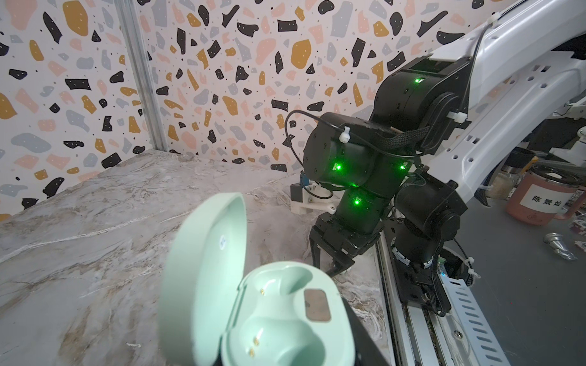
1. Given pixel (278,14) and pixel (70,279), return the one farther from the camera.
pixel (278,14)
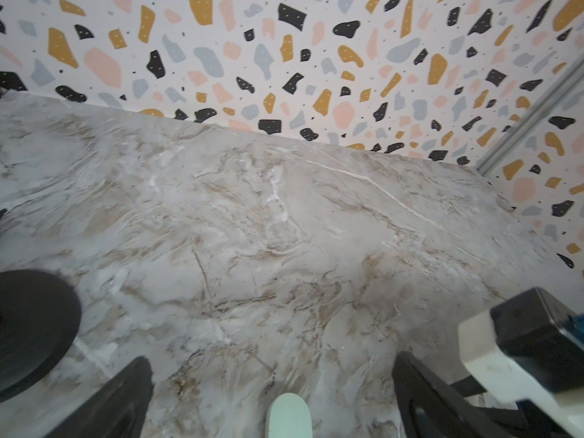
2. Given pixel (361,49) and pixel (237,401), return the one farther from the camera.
pixel (361,49)
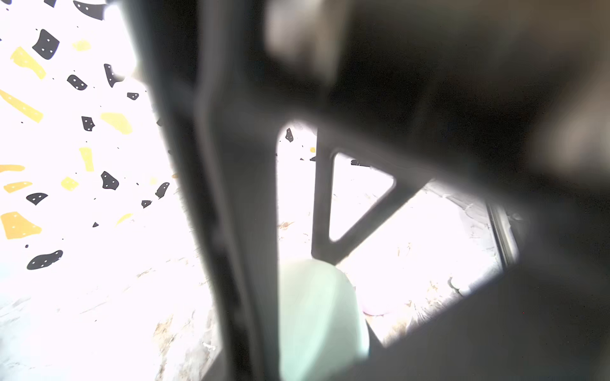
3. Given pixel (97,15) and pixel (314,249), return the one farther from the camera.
pixel (97,15)
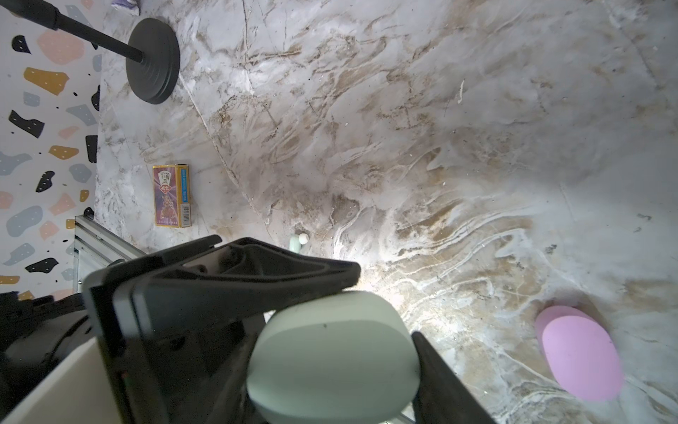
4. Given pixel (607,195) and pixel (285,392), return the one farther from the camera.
pixel (607,195)
